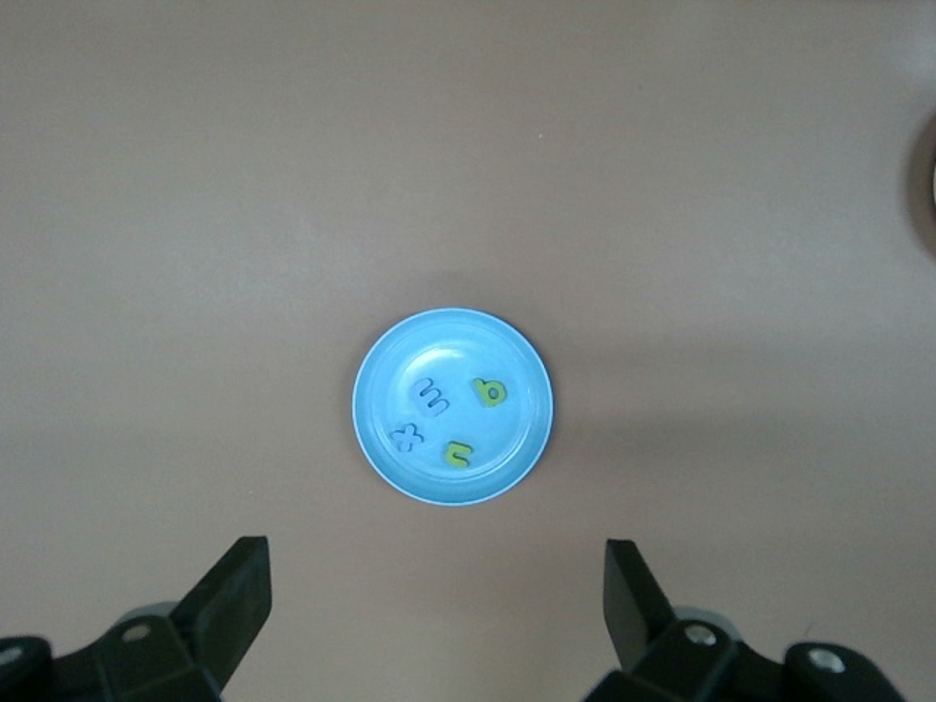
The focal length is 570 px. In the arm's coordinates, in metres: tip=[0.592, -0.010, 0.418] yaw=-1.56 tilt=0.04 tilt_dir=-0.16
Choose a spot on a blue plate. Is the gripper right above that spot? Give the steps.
Blue plate: pixel (454, 394)
Going straight down, the gripper lands at: (461, 396)
Gap right in the image ≈ -0.007 m
Gap up in the image ≈ 0.002 m
Image right, in the arm's axes = (cos(yaw), sin(yaw)) = (cos(-1.56), sin(-1.56)) = (0.011, -1.000)
Image up, in the arm's axes = (-sin(yaw), cos(yaw)) = (1.000, 0.011)
Move = gap right · image right + gap up · image up = -0.007 · (0.011, -1.000) + 0.002 · (1.000, 0.011) = (0.002, 0.007) m
Target = tip + move = (0.592, -0.010) + (0.002, 0.007) = (0.594, -0.003) m
Distance to move = √(0.002² + 0.007²) = 0.007 m
Lined up (within 0.02 m)? 0.007 < 0.02, so yes
